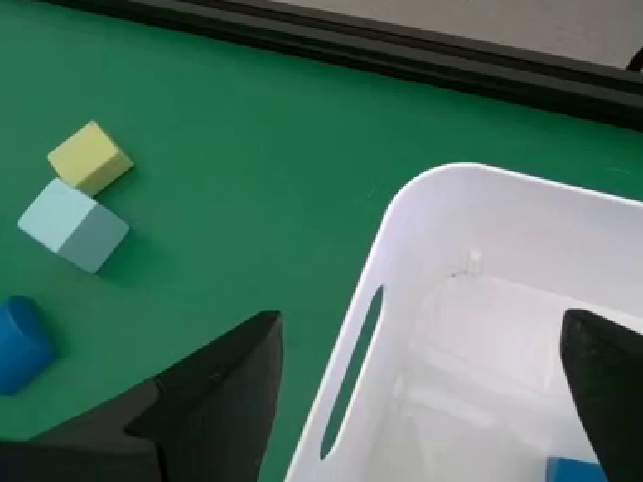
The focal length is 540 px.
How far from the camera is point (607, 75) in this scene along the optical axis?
0.241 metres

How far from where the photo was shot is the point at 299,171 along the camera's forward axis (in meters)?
0.271

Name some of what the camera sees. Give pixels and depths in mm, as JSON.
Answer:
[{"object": "blue cylinder", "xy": [4, 345], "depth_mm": 251}, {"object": "yellow cube", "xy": [90, 156], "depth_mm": 285}, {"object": "white plastic tub", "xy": [532, 320], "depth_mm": 216}, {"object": "mint cube", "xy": [73, 226], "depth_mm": 253}]

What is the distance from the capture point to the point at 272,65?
0.301 meters

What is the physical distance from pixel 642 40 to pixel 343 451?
1357mm

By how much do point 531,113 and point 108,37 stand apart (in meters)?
0.254

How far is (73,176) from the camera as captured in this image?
0.929 ft

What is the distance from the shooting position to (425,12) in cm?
135.5

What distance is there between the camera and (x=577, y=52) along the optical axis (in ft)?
3.982

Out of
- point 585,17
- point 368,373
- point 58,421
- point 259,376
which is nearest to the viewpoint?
point 259,376

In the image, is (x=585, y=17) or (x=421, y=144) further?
(x=585, y=17)

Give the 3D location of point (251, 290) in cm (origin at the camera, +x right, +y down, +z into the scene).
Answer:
(-3.2, 2.3, 25.2)

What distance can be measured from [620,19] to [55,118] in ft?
4.389

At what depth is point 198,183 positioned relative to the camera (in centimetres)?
28.2

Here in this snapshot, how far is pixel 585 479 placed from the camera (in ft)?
0.608

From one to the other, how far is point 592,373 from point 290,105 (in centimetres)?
23.0

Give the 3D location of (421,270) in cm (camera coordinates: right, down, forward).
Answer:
(4.0, 1.2, 21.2)

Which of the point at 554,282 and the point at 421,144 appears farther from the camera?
the point at 421,144
